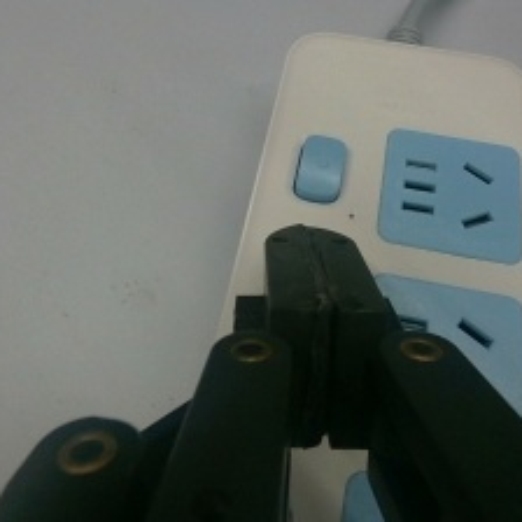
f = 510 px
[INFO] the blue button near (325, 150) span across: 0.4 inches
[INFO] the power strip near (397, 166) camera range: 5.0 inches
